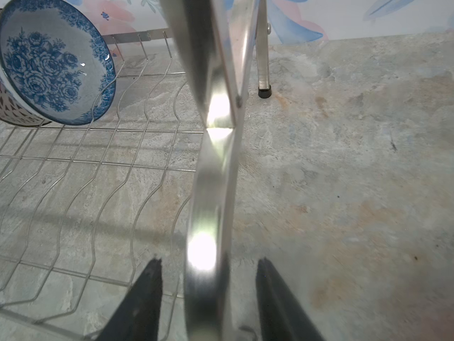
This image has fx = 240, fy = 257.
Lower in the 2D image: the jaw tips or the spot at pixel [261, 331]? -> the spot at pixel [261, 331]
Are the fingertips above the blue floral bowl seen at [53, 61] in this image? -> no
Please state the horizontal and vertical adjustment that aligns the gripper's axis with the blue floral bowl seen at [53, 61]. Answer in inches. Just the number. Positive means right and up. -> [-6.8, 1.7]
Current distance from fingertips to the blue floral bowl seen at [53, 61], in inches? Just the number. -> 10.5
